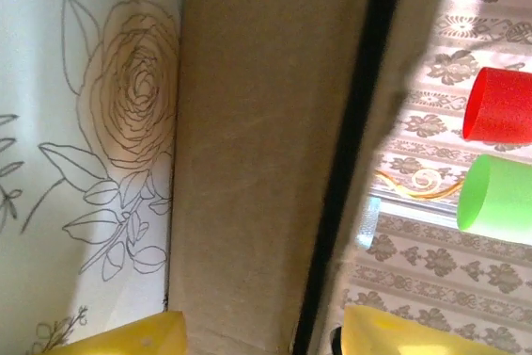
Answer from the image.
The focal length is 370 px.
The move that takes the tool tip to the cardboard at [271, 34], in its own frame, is 0 cm right, 7 cm up and 2 cm forward.
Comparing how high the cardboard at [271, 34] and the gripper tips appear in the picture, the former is higher.
